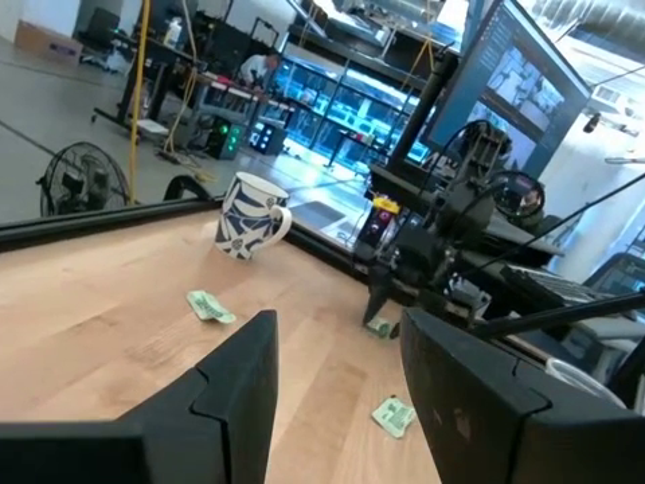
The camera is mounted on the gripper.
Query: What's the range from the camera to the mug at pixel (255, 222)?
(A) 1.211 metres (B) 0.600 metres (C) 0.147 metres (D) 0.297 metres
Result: B
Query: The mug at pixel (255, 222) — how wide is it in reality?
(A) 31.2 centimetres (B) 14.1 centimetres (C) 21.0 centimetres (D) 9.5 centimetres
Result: D
